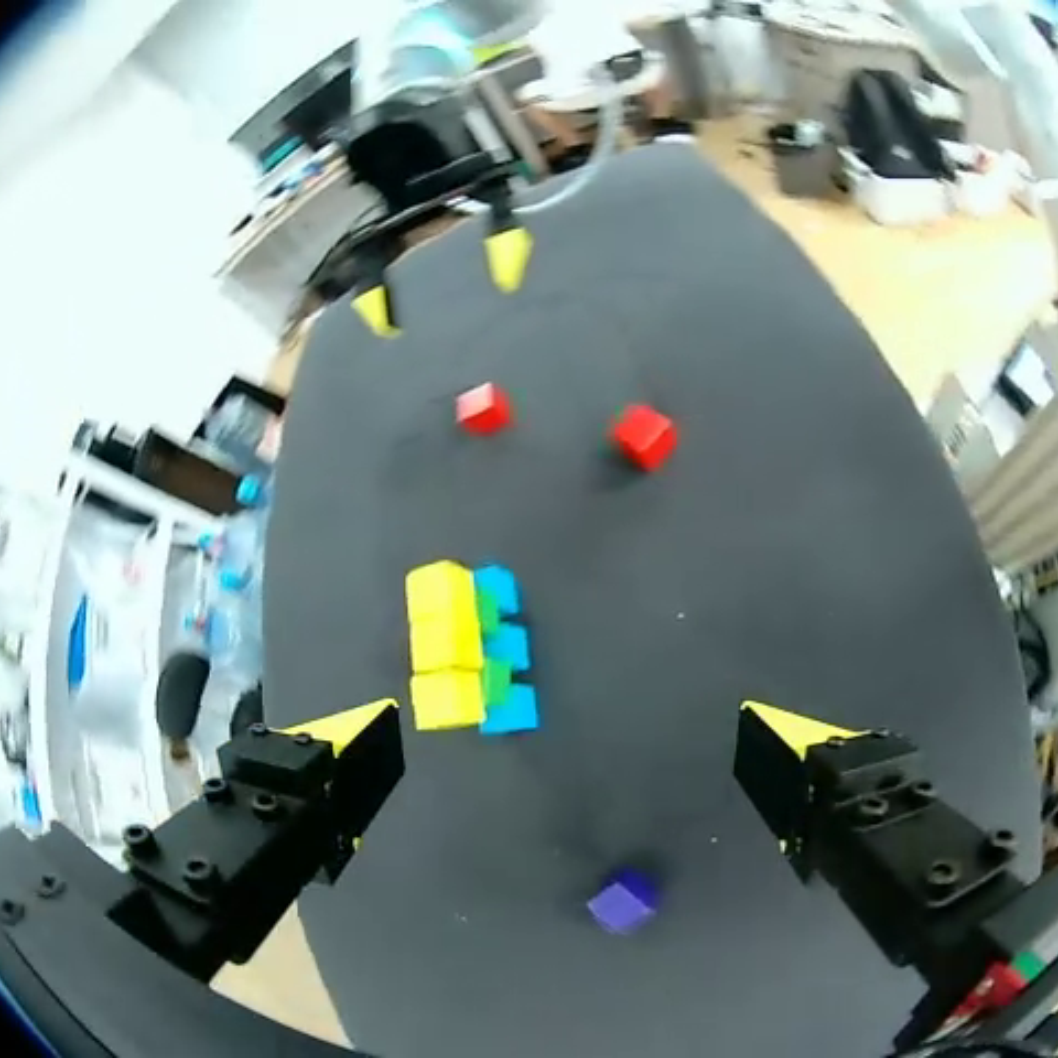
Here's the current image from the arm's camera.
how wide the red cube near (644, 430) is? 0.045 metres.
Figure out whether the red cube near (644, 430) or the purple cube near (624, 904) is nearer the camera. The purple cube.
